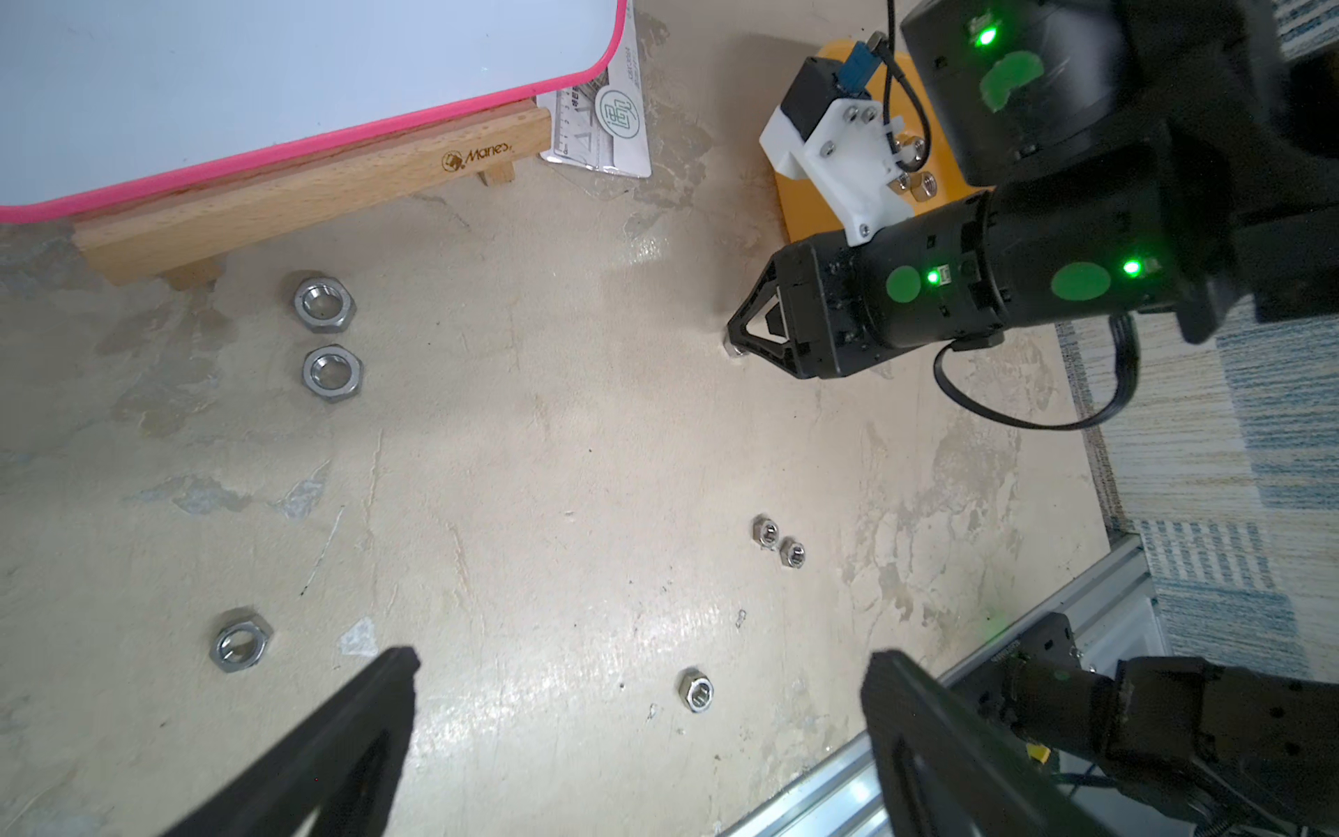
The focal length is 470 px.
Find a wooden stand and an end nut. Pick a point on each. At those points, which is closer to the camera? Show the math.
Wooden stand: at (164, 236), depth: about 16.9 cm
End nut: at (332, 367), depth: about 23.1 cm
Compare the depths: 16.9 < 23.1
Answer: wooden stand
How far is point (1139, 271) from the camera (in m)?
0.143
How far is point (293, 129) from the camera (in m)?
0.187
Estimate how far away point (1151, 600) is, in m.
0.550
